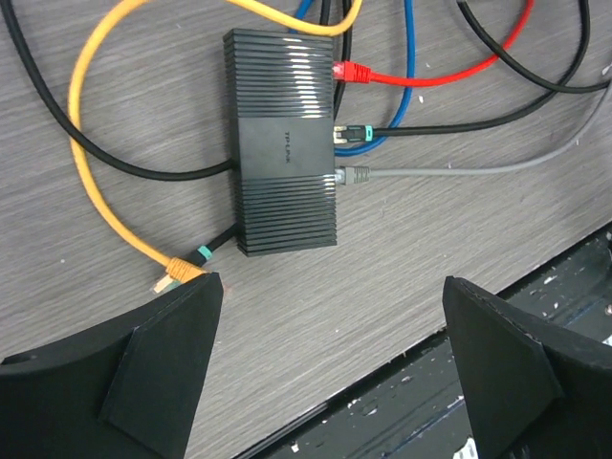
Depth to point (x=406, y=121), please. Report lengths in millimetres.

337

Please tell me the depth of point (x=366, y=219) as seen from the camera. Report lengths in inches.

13.0

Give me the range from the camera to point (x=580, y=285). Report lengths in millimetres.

403

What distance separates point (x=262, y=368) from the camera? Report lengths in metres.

0.311

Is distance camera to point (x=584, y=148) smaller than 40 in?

yes

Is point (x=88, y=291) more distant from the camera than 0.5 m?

no

